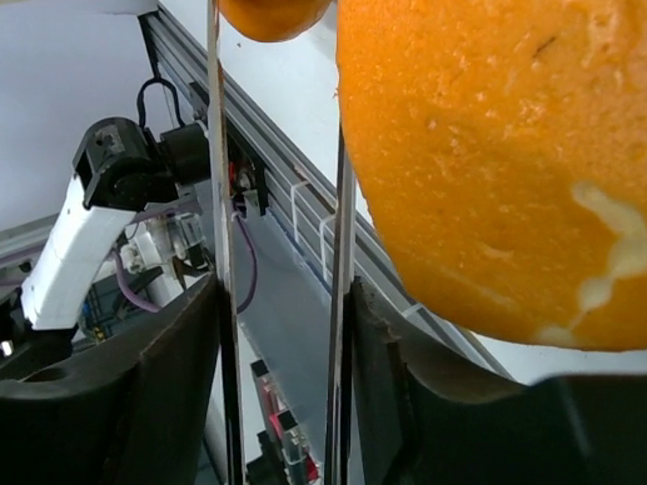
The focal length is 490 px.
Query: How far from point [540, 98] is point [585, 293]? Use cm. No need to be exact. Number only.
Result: 3
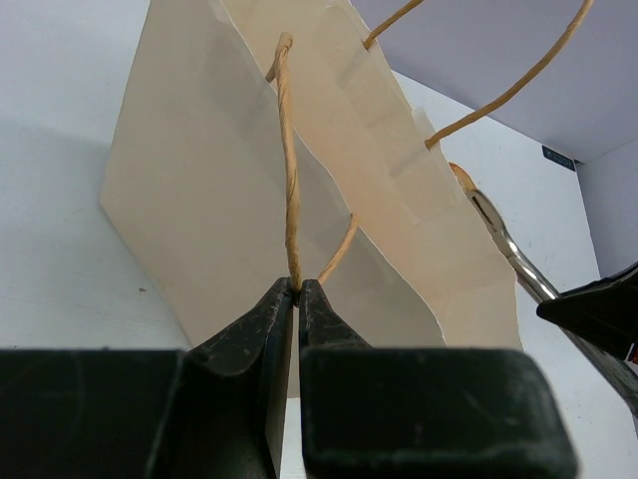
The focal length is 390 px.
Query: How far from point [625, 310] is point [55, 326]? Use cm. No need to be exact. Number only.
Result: 51
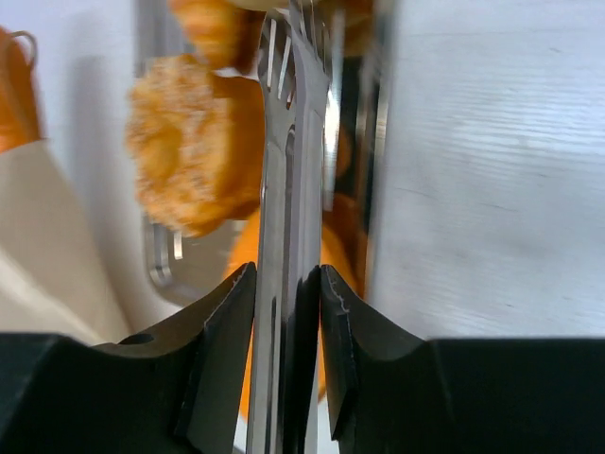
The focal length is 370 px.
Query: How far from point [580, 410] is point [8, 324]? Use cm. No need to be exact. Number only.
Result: 43
